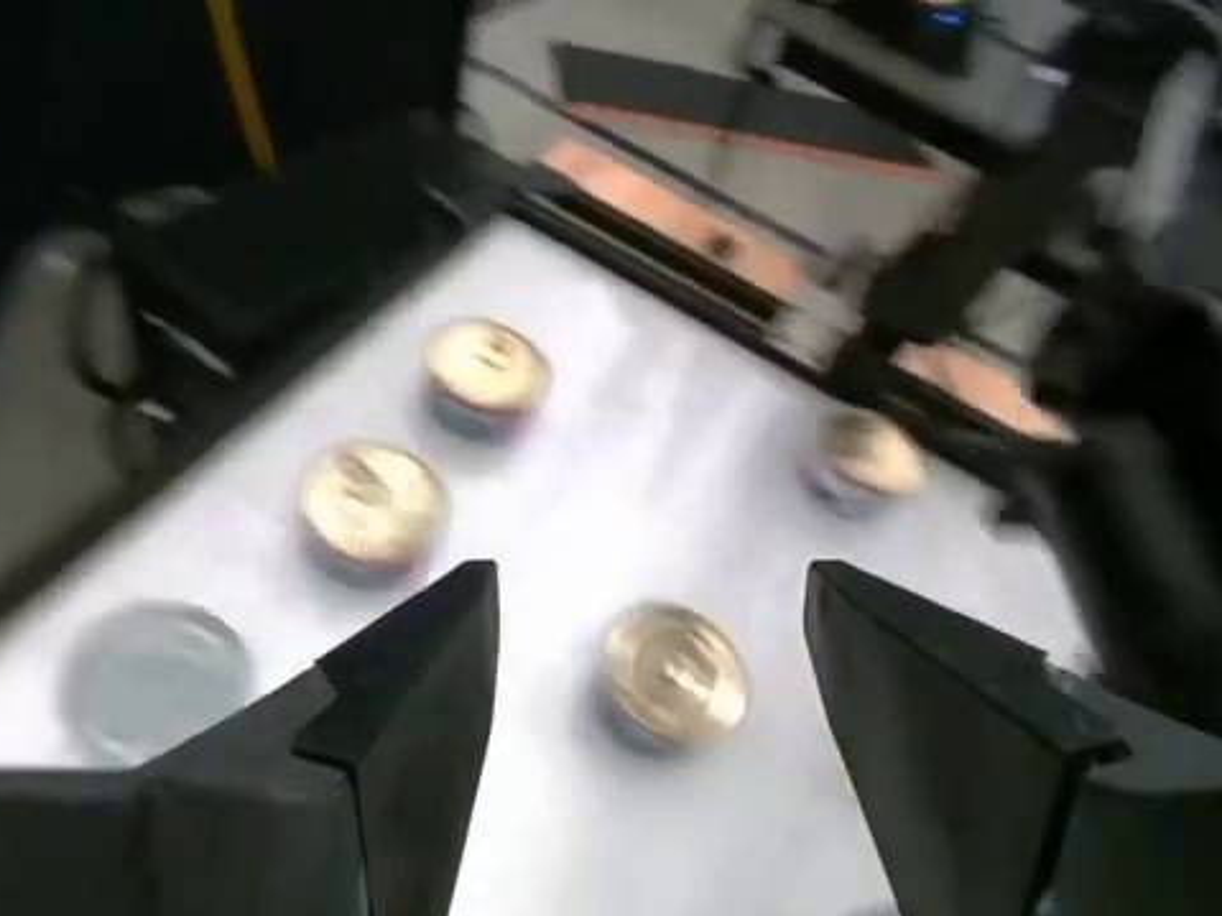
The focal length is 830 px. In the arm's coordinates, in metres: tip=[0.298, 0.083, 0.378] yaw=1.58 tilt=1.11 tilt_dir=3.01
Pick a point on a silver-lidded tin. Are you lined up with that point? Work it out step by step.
Silver-lidded tin: pixel (371, 488)
Spot straight below the gripper: below the image
Error right in the image ≈ -0.053 m
Error up in the image ≈ 0.281 m
Image right, in the arm's axes = (cos(yaw), sin(yaw)) = (cos(1.58), sin(1.58)) = (-0.009, 1.000)
Image up, in the arm's axes = (-sin(yaw), cos(yaw)) = (-1.000, -0.009)
Move = error right × image right + error up × image up = -0.053 × (-0.009, 1.000) + 0.281 × (-1.000, -0.009) = (-0.281, -0.056) m
Goal = tip + move = (0.298, 0.083) + (-0.281, -0.056) = (0.017, 0.027) m
Distance to move = √((-0.281)² + (-0.056)²) = 0.287 m
Lined up (within 0.02 m)? 0.287 ≥ 0.02, so no
